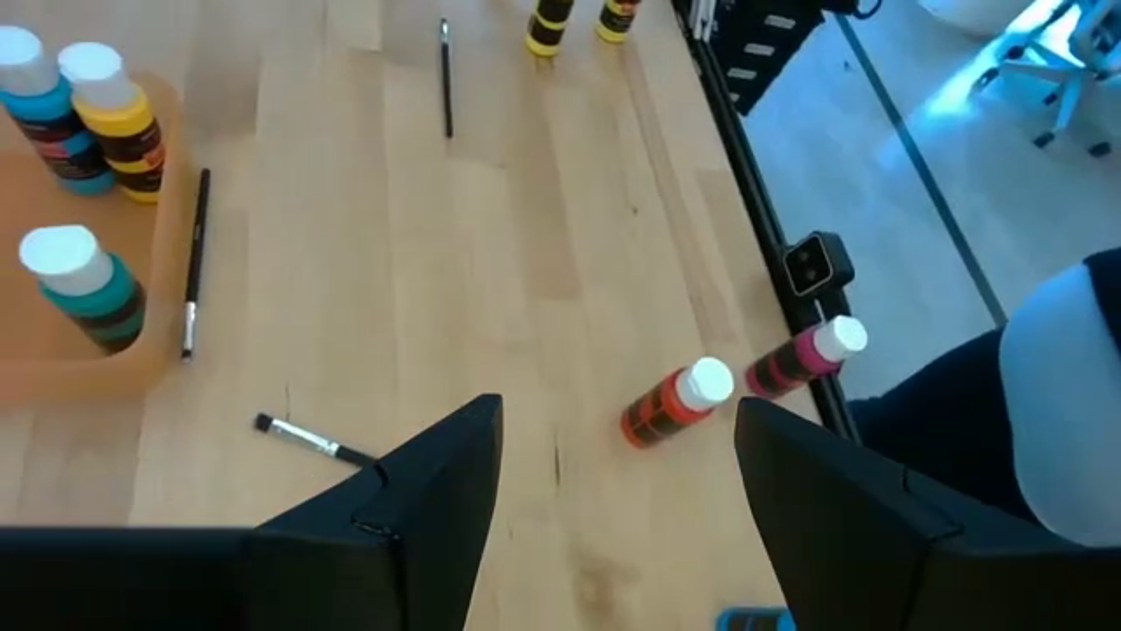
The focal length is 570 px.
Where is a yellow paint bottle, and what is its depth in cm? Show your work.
Location: (111, 99)
Edge pixels: (94, 134), (148, 102)
Size in the image = √((148 − 94)² + (134 − 102)²) = 63 px
Actual size ≈ 3.3 cm
Depth = focal length × actual size / size in the image = 570 × 3.3 / 63 = 29.9 cm
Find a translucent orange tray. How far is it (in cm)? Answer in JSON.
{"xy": [56, 367], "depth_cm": 25.8}
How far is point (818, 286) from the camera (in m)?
0.47
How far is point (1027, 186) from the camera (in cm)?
241.4
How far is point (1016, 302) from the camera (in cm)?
203.3
